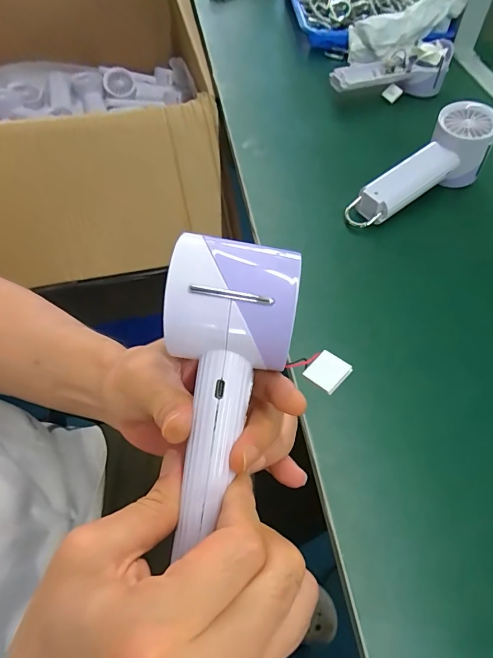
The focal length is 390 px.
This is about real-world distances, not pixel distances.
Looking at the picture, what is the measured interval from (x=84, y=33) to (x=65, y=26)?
0.033 meters

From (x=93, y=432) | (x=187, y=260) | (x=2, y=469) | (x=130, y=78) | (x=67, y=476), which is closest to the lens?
(x=187, y=260)

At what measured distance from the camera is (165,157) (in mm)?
531

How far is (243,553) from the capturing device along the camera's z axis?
140 millimetres

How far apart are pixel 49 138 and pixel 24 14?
51.3 cm

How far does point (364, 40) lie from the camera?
614 millimetres

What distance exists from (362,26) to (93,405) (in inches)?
26.18

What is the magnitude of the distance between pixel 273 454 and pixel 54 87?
0.974 m

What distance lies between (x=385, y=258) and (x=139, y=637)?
1.428ft

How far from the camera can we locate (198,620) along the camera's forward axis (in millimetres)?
126

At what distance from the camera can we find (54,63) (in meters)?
0.916

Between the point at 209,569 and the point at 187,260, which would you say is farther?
the point at 187,260

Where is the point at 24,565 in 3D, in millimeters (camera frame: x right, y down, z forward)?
(-160, 175, 284)

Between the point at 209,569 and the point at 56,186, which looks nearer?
the point at 209,569

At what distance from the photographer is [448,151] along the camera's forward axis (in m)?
0.416

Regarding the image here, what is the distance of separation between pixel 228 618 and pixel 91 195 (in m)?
0.529

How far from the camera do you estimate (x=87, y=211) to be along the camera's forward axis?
1.793 feet

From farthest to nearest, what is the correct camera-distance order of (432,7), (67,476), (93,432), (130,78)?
(130,78)
(432,7)
(93,432)
(67,476)

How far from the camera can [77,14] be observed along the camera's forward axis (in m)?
0.879

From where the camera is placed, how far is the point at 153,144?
525mm

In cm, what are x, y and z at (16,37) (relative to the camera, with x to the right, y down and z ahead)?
(-44.2, -56.3, 88.8)

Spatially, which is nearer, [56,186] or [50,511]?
[50,511]

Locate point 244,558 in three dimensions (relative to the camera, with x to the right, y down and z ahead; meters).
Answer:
(0.000, 0.088, 0.139)
